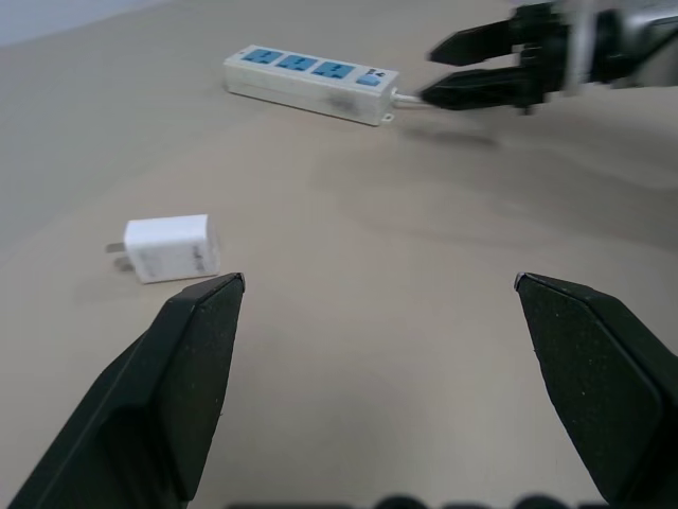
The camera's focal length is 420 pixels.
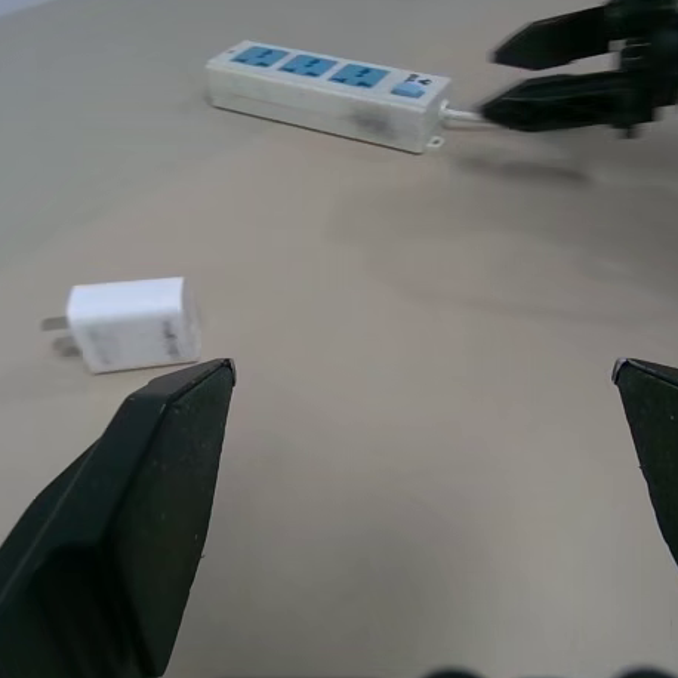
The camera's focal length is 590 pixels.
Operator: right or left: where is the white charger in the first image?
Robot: left
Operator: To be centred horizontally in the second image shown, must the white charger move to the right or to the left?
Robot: right
